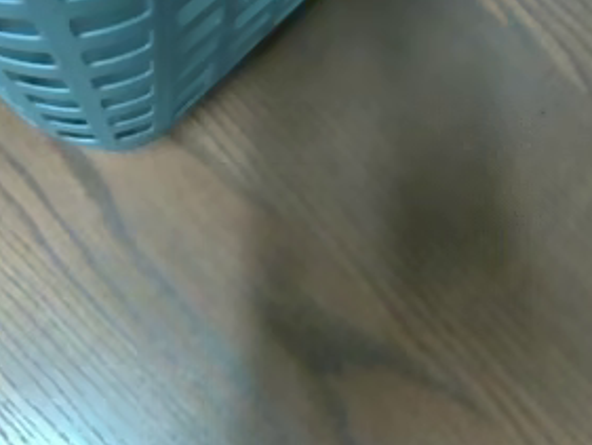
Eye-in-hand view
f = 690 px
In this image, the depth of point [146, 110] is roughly 292 mm.
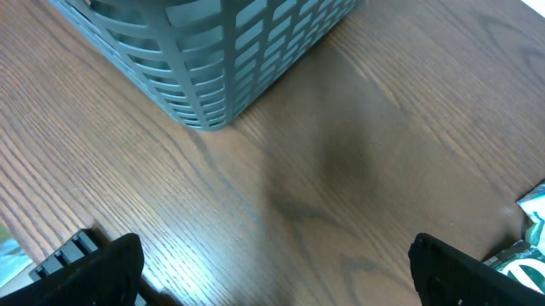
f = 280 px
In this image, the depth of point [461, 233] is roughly 351 mm.
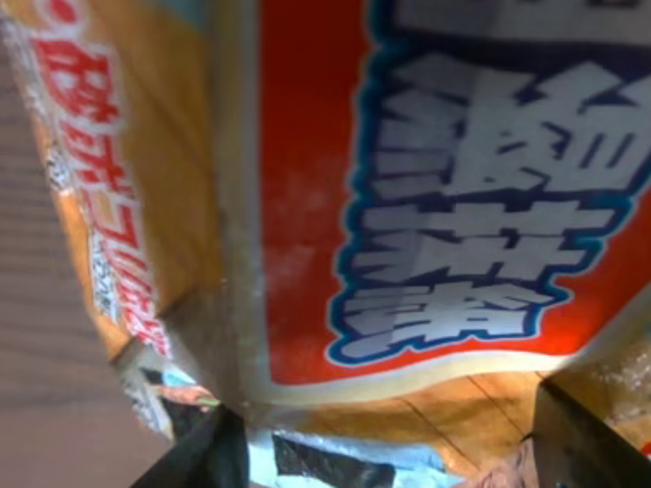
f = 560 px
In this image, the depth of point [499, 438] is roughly 103 mm.
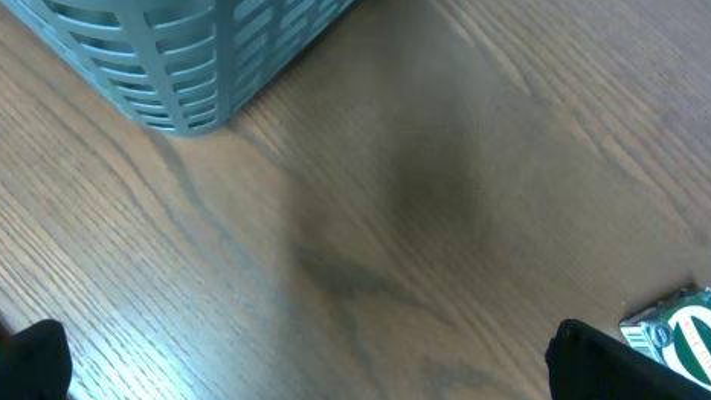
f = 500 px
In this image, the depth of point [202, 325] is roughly 314 mm.
